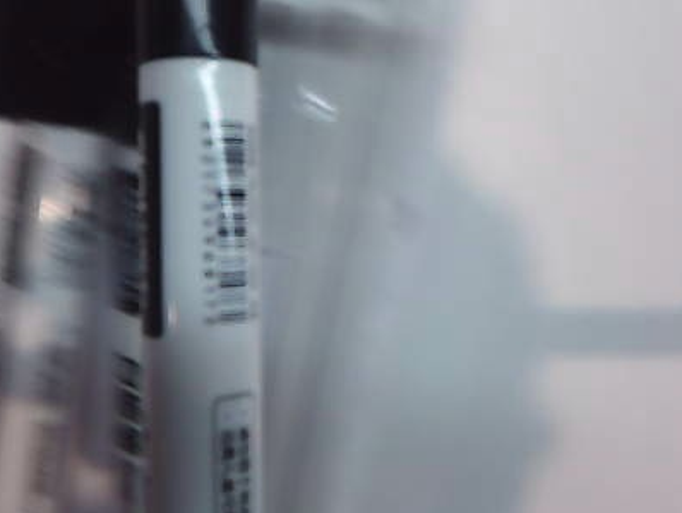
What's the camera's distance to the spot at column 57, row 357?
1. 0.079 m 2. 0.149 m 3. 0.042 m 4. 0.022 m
2
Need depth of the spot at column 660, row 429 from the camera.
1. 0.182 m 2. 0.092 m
1
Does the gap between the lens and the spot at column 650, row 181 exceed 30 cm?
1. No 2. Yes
1
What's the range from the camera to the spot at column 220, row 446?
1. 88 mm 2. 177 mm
1
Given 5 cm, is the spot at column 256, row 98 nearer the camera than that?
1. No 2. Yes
1
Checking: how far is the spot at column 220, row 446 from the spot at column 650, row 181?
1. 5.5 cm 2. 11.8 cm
2
